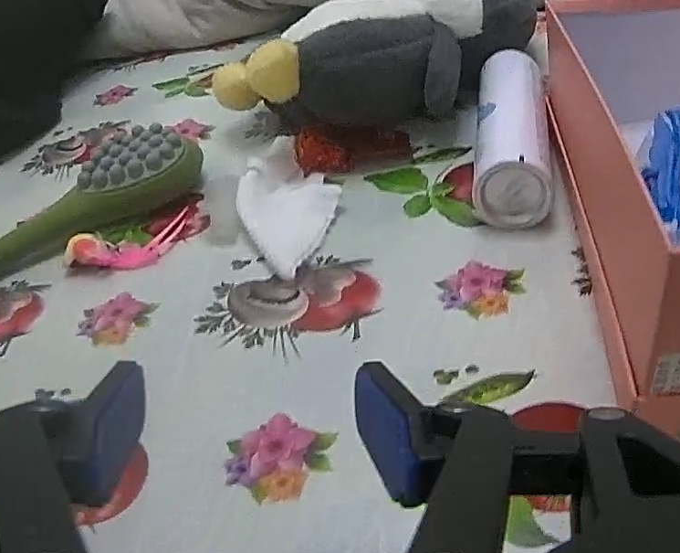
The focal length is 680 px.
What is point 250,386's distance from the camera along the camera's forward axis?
0.40 metres

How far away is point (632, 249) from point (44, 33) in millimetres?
716

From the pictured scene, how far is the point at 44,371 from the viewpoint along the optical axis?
430 millimetres

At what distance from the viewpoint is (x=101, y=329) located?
45.9 cm

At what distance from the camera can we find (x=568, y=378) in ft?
1.21

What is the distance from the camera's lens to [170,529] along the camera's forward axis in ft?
1.07

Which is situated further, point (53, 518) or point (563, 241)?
point (563, 241)

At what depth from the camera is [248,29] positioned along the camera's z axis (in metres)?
0.84

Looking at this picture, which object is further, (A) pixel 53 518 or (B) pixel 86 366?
(B) pixel 86 366

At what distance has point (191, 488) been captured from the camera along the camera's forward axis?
0.34 metres

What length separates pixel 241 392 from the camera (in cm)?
39.8

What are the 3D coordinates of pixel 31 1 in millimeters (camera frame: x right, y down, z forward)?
(-369, -332, 712)

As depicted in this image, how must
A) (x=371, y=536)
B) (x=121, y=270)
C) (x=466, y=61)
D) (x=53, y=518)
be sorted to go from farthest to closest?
1. (x=466, y=61)
2. (x=121, y=270)
3. (x=371, y=536)
4. (x=53, y=518)

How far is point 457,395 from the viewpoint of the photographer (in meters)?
0.37

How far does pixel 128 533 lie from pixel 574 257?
1.088 ft

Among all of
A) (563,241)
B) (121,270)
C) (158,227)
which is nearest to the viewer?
(563,241)

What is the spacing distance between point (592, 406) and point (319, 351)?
168 mm

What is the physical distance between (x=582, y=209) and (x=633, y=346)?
14.2 centimetres

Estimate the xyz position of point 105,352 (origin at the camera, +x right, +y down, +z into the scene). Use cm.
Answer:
(-15.8, 5.3, 44.0)

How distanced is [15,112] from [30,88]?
5.7 cm

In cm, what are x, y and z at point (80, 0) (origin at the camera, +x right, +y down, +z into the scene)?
(-32.7, -35.3, 77.2)

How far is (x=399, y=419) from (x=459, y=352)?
28.8 centimetres
